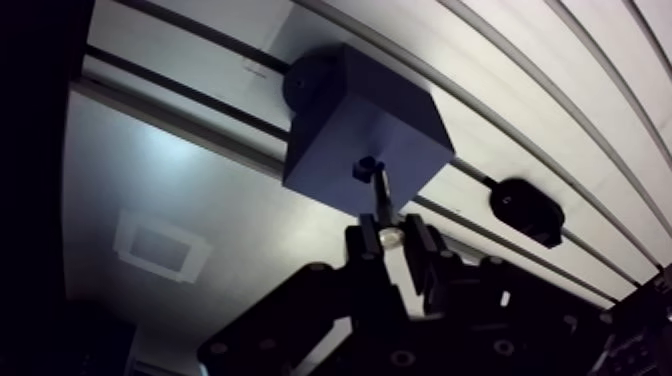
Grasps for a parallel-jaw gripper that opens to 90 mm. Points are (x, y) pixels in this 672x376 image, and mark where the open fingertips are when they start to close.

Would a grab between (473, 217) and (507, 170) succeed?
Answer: No

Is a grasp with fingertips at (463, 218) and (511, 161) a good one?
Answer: No

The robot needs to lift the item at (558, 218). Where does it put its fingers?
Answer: [[520, 238], [566, 188]]

